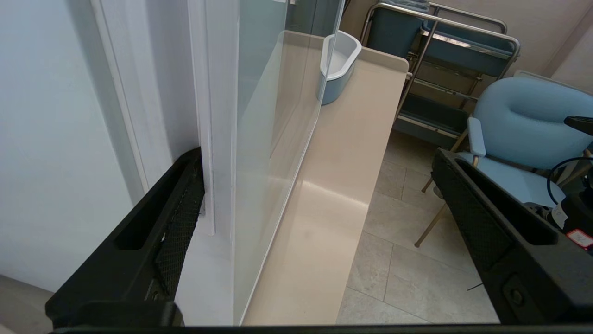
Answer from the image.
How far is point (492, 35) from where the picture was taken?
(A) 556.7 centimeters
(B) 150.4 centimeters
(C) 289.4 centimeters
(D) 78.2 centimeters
B

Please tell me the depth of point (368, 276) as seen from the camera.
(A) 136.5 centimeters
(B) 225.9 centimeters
A

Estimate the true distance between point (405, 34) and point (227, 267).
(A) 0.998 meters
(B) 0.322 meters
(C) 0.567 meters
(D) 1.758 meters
D

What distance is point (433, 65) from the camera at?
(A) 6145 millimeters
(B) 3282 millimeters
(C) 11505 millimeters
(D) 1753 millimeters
D

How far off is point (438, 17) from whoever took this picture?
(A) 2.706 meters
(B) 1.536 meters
B

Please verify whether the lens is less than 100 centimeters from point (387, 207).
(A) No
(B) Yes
A

